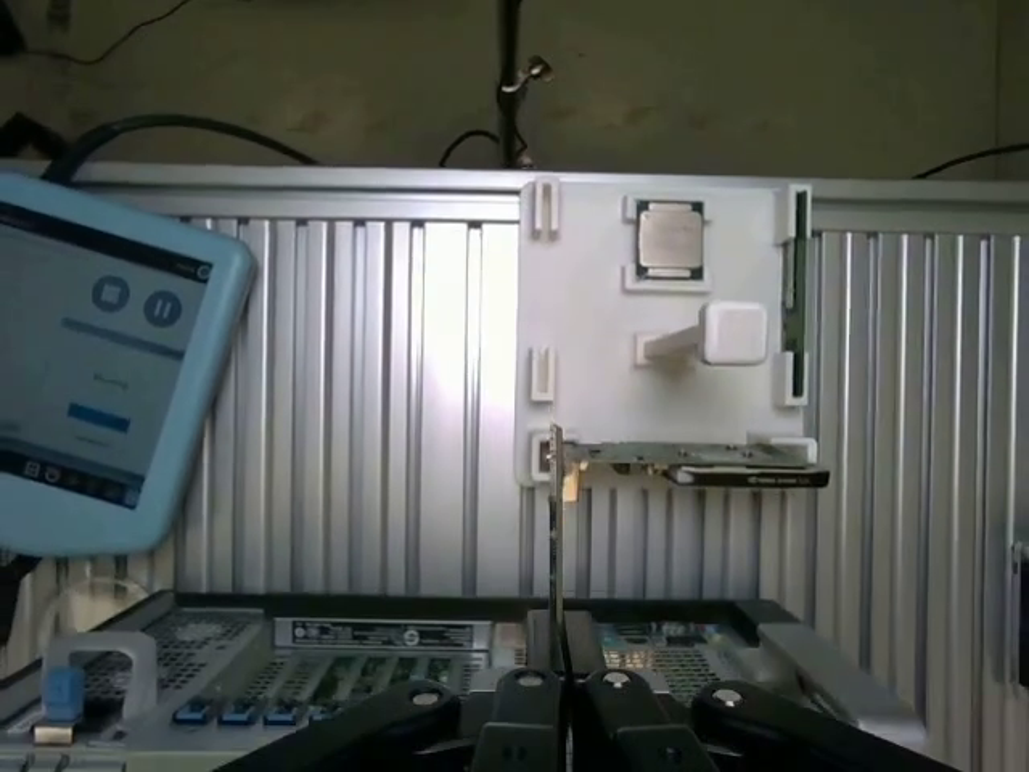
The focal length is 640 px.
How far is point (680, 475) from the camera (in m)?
0.36
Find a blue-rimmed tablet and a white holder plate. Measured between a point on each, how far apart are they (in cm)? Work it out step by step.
Blue-rimmed tablet: at (97, 370), depth: about 40.2 cm
White holder plate: at (587, 322), depth: about 43.0 cm
Difference in the image plane: about 31.9 cm
Depth difference = 43.0 - 40.2 = 2.8 cm
Distance = sqrt(difference in the image plane^2 + depth difference^2) = sqrt(31.9^2 + 2.8^2) = 32.0 cm
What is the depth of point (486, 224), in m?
0.44
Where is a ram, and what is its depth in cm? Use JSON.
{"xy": [796, 282], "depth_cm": 41.5}
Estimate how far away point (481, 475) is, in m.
0.44
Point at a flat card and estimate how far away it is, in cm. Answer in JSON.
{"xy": [716, 467], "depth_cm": 35.7}
